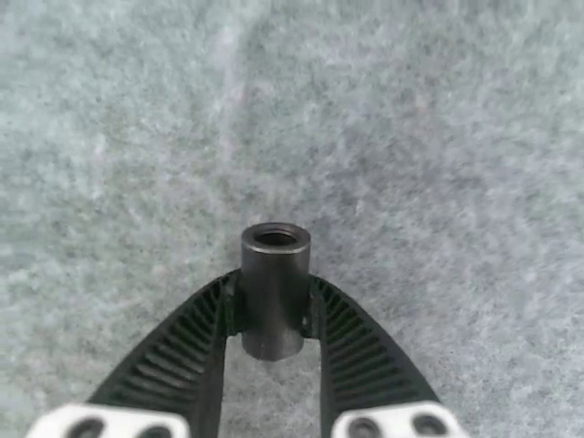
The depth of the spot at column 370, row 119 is 12.8 cm.
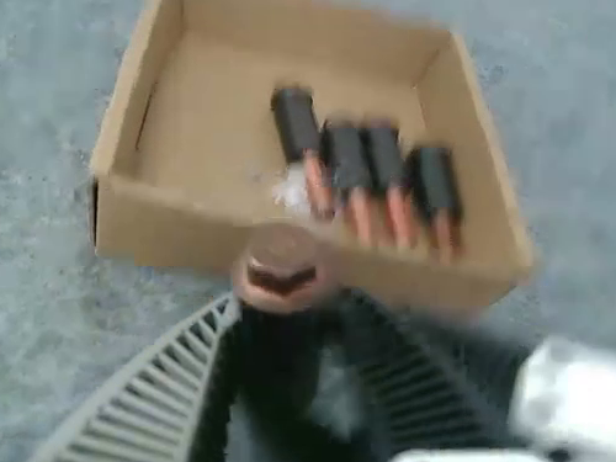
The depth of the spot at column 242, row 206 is 24.1 cm.
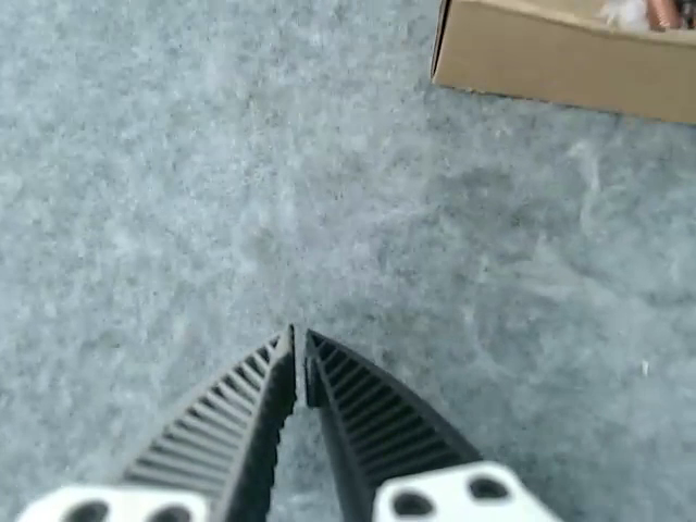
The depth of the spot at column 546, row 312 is 15.3 cm.
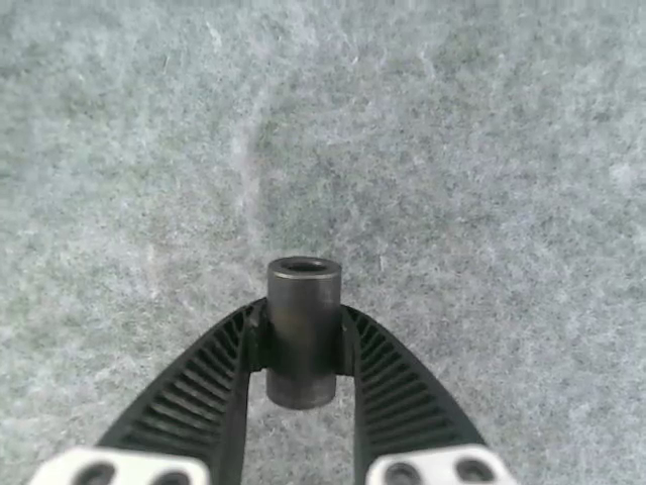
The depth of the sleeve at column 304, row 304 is 11.8 cm.
